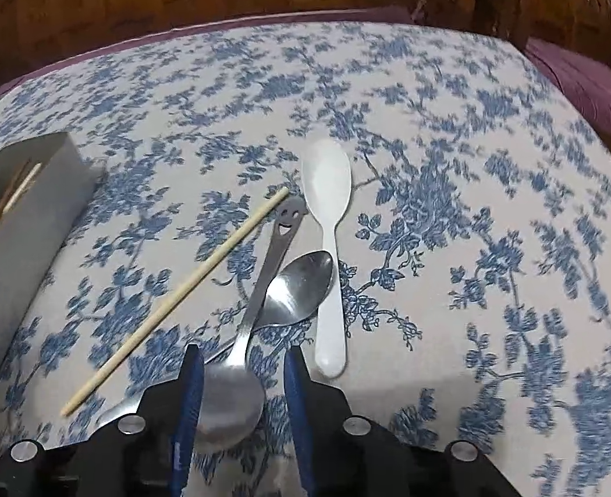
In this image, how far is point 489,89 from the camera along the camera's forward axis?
34.4 centimetres

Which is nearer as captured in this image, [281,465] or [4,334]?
[281,465]

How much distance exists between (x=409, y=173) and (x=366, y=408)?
16.5 cm

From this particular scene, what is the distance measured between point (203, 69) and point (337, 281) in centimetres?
37.0

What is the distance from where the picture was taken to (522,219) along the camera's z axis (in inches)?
8.42

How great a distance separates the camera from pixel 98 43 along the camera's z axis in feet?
3.653

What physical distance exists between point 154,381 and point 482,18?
3.058 ft

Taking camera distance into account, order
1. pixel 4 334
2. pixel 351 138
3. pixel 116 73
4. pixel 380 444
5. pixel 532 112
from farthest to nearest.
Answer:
pixel 116 73
pixel 532 112
pixel 351 138
pixel 4 334
pixel 380 444

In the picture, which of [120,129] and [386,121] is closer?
[386,121]

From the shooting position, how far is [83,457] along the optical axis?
5.4cm

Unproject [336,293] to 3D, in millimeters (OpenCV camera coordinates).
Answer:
(16, 22, 178)

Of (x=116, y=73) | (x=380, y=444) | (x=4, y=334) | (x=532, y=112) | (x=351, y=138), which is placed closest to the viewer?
(x=380, y=444)

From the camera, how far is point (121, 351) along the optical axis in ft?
0.535

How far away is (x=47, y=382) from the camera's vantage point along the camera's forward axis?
153 millimetres

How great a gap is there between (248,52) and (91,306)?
0.406 m

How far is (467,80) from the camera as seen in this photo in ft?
1.169

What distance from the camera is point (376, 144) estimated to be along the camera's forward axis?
27.1 centimetres

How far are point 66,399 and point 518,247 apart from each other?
11.02 inches

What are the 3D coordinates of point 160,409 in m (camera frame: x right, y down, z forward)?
(-0.036, 0.041, 0.078)

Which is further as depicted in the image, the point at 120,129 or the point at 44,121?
the point at 44,121

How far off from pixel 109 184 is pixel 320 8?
1062 mm

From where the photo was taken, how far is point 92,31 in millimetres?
1082

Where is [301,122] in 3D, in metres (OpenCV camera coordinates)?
(-0.001, -0.110, 0.299)
